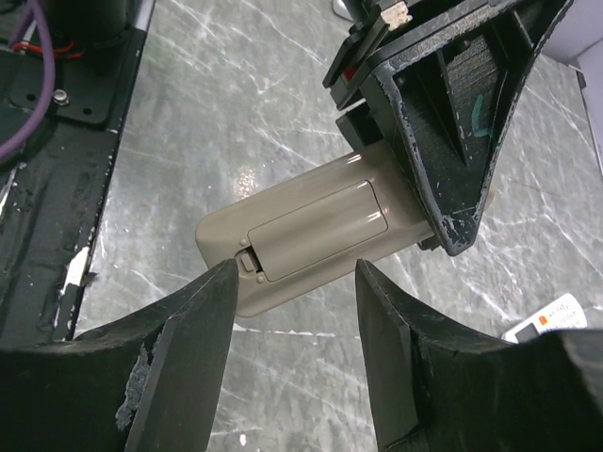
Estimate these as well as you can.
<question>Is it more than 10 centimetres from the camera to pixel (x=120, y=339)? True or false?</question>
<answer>False.</answer>
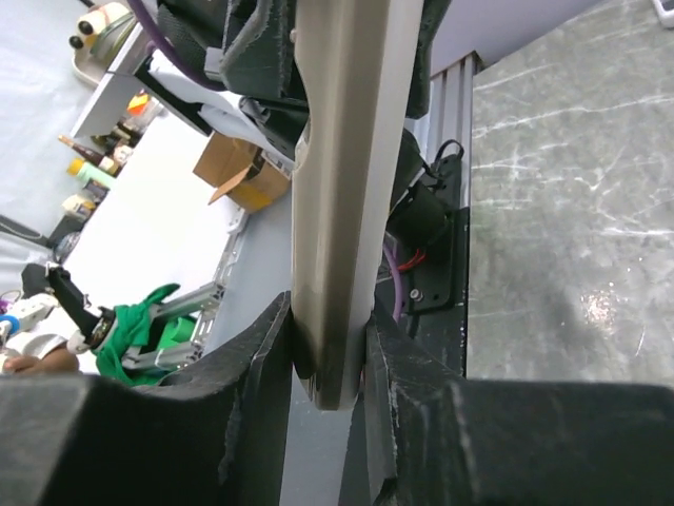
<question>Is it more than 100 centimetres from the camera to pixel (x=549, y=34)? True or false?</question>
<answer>False.</answer>
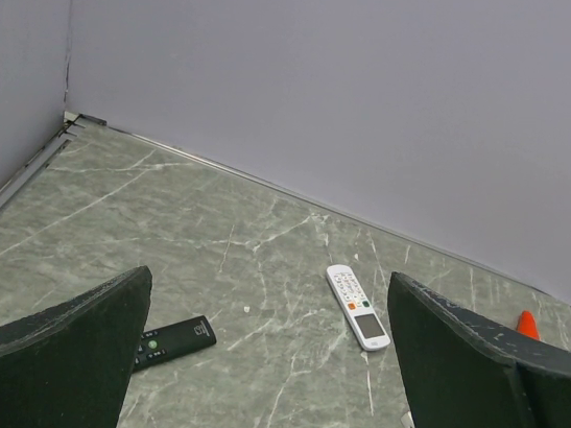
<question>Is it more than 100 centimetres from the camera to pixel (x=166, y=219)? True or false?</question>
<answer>False.</answer>
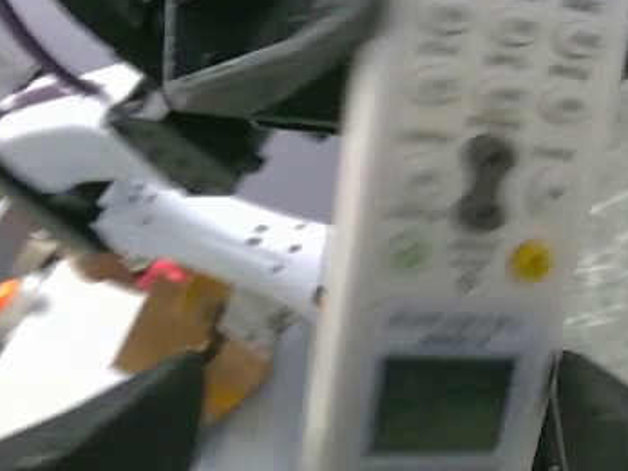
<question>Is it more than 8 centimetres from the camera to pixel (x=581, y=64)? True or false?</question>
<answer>True.</answer>
